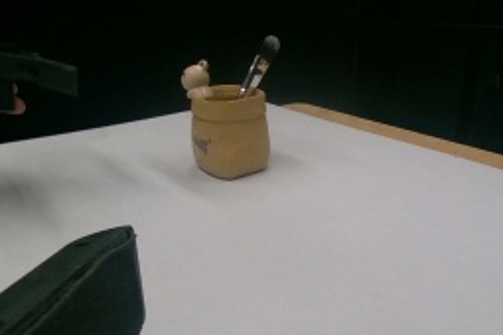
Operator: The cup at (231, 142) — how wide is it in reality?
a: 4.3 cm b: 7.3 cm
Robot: b
